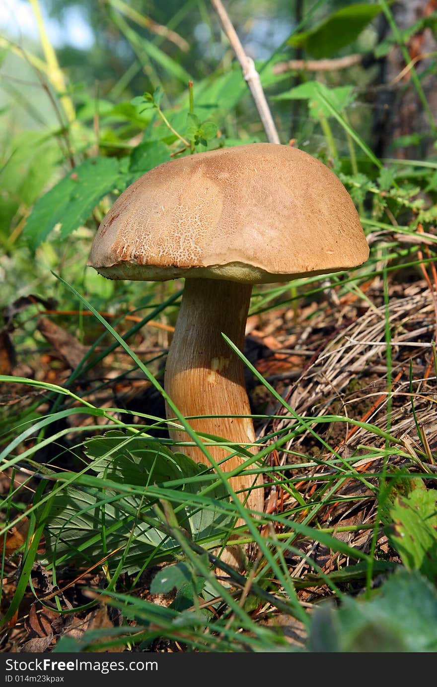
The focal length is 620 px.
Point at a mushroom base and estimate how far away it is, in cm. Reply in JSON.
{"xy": [212, 374], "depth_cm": 24.8}
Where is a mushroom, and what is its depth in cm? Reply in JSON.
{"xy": [223, 267], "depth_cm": 19.9}
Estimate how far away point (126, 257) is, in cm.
20.9
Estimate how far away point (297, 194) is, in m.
0.211
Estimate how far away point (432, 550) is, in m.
0.172
